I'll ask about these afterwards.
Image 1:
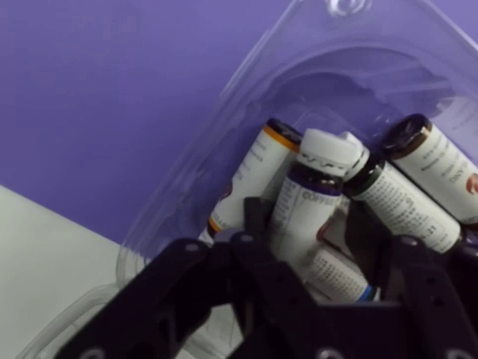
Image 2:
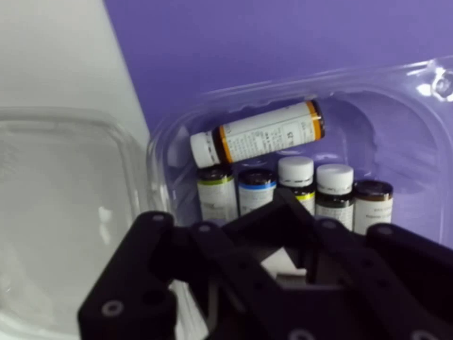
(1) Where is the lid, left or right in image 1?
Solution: Right
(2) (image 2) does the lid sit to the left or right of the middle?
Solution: Right
